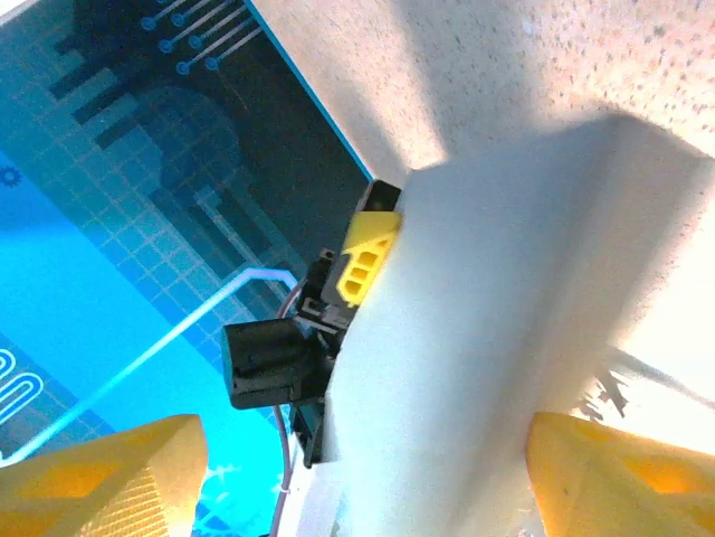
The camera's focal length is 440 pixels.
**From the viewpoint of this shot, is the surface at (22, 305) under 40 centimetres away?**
no

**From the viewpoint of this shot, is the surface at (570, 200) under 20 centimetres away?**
yes

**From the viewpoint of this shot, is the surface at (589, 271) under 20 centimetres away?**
yes

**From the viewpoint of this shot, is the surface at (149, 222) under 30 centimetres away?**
no

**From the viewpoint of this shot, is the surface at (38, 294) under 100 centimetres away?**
yes

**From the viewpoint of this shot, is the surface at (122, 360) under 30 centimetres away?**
no

